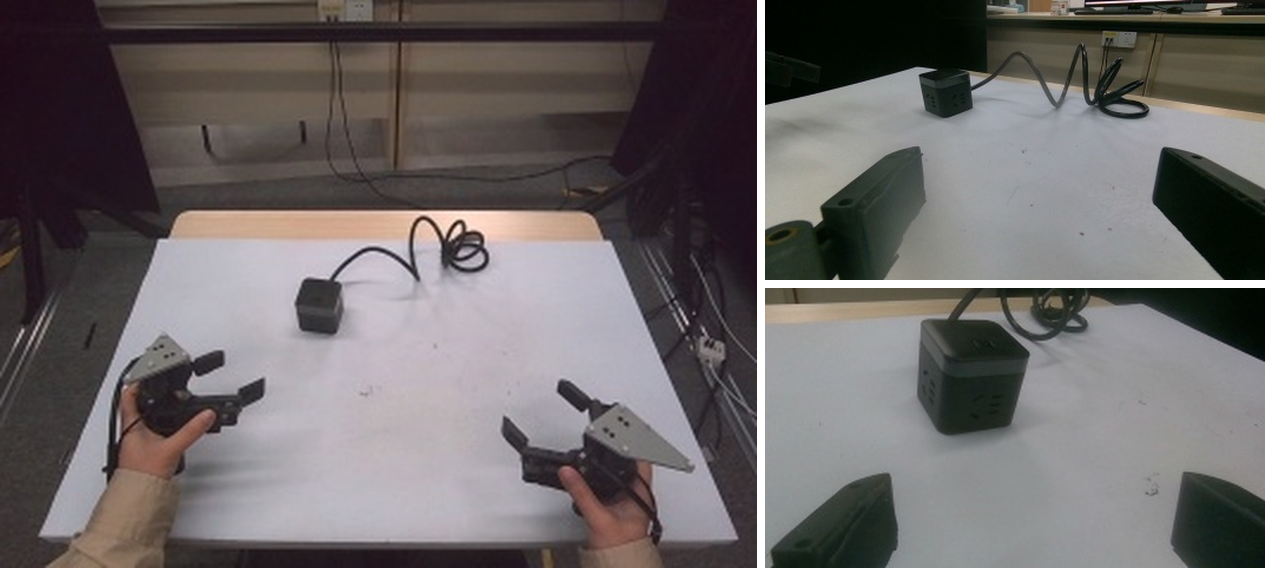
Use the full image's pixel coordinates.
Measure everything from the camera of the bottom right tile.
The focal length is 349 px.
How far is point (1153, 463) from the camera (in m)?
0.265
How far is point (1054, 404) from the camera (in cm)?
29.9
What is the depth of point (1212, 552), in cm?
8.1
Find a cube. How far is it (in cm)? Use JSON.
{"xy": [972, 376], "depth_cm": 21.4}
